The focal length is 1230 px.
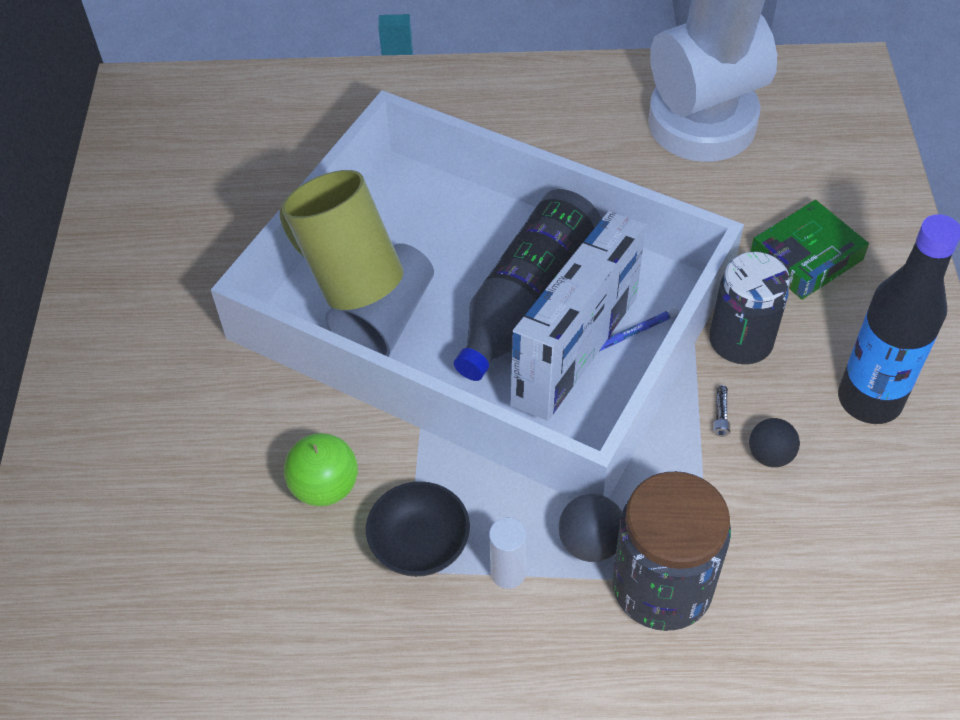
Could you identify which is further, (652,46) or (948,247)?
(652,46)

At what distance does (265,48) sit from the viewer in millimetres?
2869

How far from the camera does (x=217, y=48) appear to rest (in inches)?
113.10

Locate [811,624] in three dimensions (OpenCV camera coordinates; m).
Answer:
(0.271, 0.216, 1.006)

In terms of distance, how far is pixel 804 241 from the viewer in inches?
47.58

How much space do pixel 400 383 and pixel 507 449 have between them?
11.0cm

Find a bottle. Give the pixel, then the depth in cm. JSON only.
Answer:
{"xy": [524, 276], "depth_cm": 113.5}

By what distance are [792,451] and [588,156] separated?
16.59 inches

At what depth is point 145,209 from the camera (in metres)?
1.290

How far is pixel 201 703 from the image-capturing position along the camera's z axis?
3.210 ft

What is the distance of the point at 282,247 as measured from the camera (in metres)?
1.194

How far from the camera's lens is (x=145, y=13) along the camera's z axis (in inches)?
116.25

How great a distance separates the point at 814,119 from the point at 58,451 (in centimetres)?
85.5

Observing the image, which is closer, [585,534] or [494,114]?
[585,534]

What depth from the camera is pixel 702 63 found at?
3.997 ft

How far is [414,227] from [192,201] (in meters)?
0.239

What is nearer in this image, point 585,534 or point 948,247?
point 948,247

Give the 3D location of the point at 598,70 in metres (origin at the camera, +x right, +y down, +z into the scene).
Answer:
(0.135, -0.329, 1.399)
